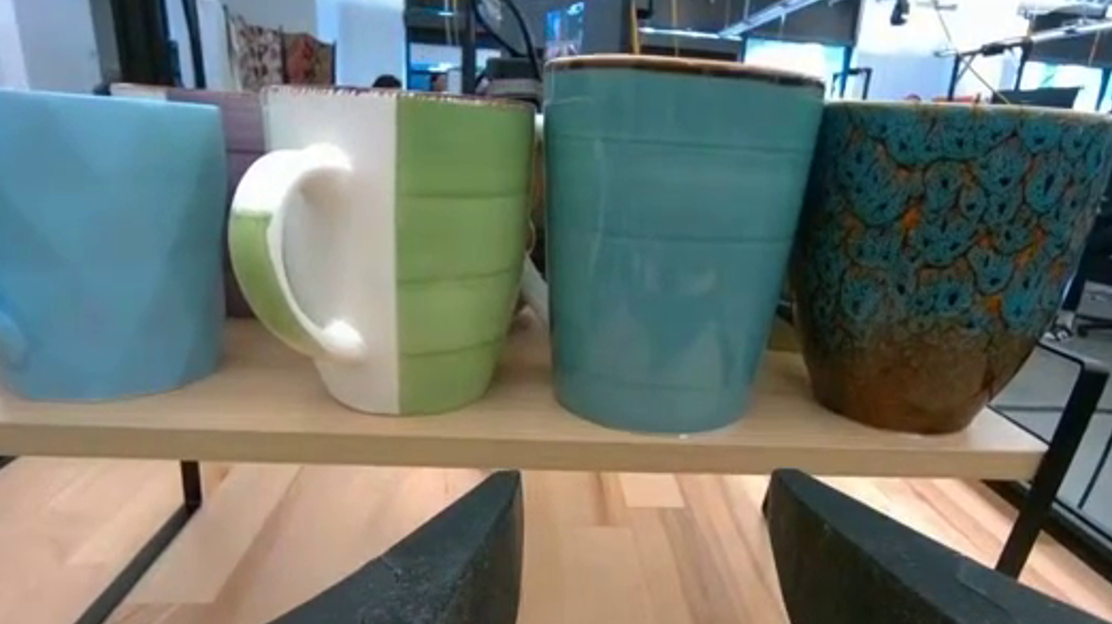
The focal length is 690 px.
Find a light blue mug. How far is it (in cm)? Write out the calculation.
Position in the image: (71, 179)
Opposite edges: (69, 96), (69, 399)
Apparent span = 399 - 96 = 303 px
Real span: about 9.7 cm
Depth = focal length * real span / apparent span = 690 * 9.7 / 303 = 22.1 cm
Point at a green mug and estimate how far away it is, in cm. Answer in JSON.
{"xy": [378, 211], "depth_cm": 20.4}
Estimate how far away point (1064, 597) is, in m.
0.41
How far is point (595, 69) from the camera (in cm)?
20.1
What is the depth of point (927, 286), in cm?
22.4
